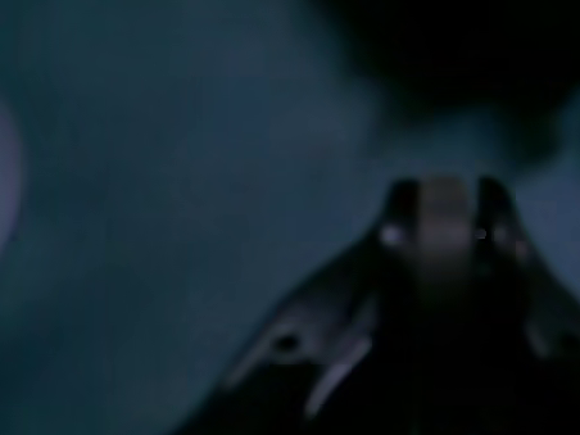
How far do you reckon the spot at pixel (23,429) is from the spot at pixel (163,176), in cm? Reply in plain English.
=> Around 9.4 centimetres.
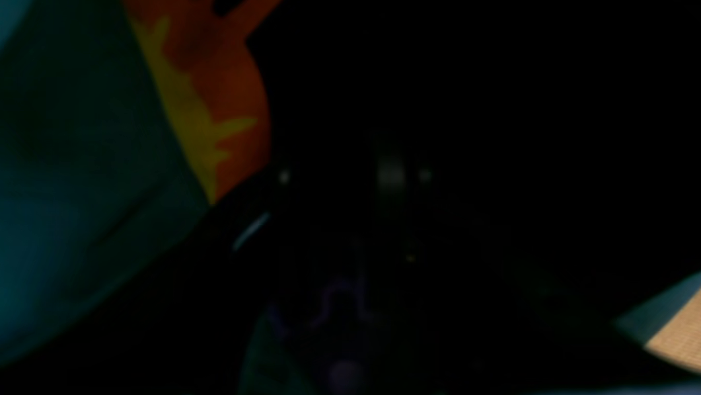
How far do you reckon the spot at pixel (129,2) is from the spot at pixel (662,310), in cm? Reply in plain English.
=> Around 25.0 centimetres.
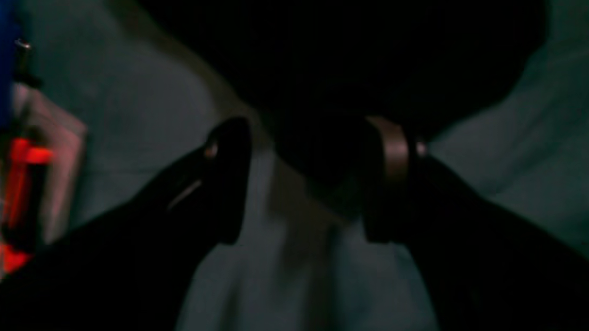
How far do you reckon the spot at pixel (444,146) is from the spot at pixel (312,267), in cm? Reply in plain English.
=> Around 10.3 centimetres.
